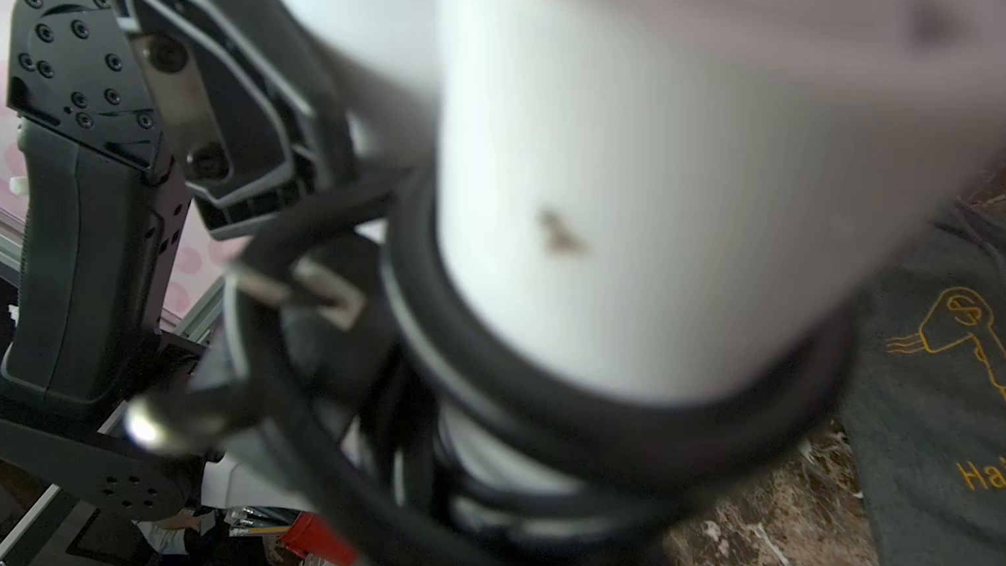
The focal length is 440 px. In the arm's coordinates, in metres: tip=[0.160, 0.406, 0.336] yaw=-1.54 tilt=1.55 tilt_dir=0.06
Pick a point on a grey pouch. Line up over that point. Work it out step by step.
Grey pouch: at (994, 404)
Where the gripper would land: below the image
Offset right in the image ~ 0.117 m
Offset up in the image ~ 0.115 m
Image right, in the arm's axes = (cos(yaw), sin(yaw)) = (cos(-1.54), sin(-1.54)) = (0.031, -1.000)
Image up, in the arm's axes = (-sin(yaw), cos(yaw)) = (1.000, 0.031)
Move = offset right * image right + offset up * image up = 0.117 * (0.031, -1.000) + 0.115 * (1.000, 0.031) = (0.119, -0.113) m
New position = tip + move = (0.160, 0.406) + (0.119, -0.113) = (0.279, 0.293) m
Length of the move = sqrt(0.119**2 + (-0.113)**2) = 0.164 m
Already lined up (within 0.02 m)? 0.164 >= 0.02, so no
